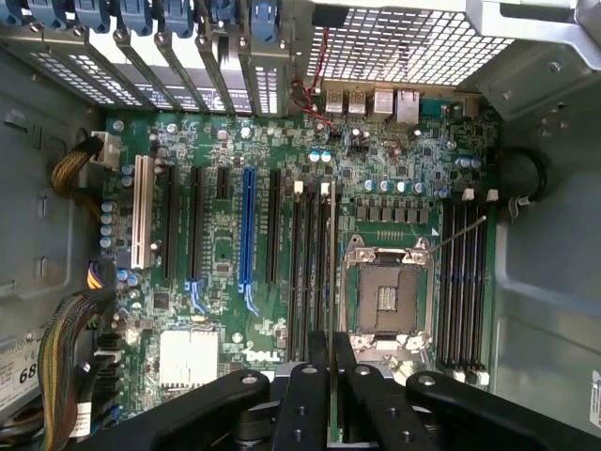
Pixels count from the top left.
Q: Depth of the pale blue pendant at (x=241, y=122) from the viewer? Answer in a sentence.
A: I can't see the pale blue pendant here.
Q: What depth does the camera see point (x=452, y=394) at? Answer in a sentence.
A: The estimated depth of point (x=452, y=394) from the camera is 0.093 m.
